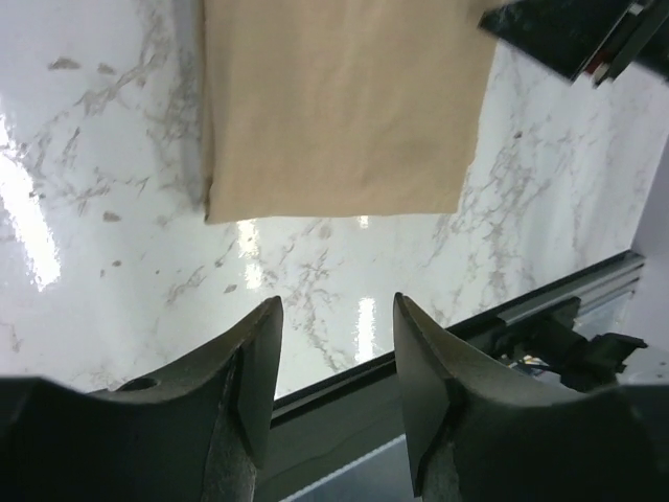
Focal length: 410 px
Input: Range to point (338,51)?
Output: About 0.281 metres.
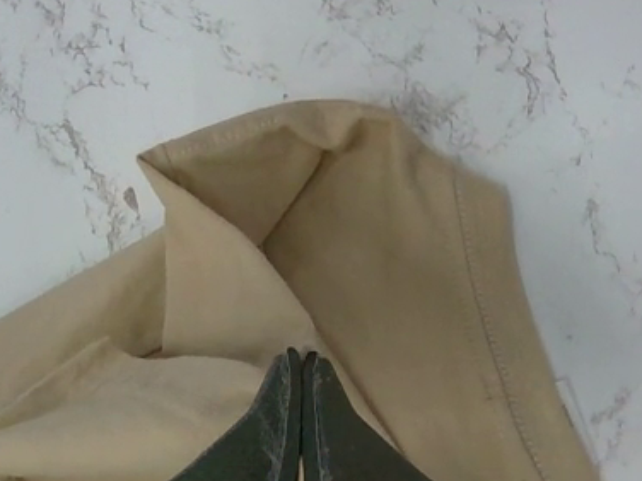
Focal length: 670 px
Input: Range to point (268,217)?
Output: About 0.292 metres.
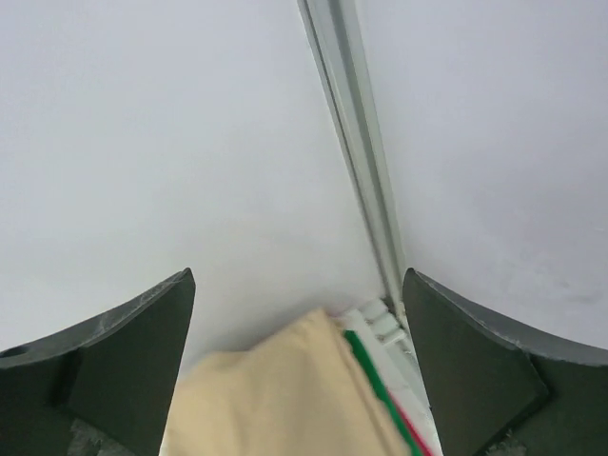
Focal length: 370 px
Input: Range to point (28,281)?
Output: About 0.309 metres.
